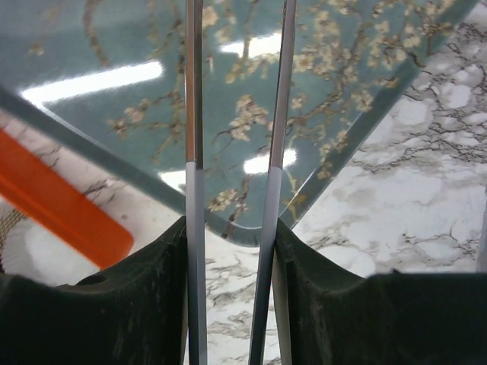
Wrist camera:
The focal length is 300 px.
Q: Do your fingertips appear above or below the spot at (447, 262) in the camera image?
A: Above.
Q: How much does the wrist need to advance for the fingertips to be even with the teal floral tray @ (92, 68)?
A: Approx. 145 millimetres.
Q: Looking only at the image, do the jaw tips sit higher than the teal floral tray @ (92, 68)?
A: No.
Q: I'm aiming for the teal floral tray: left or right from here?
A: Left.
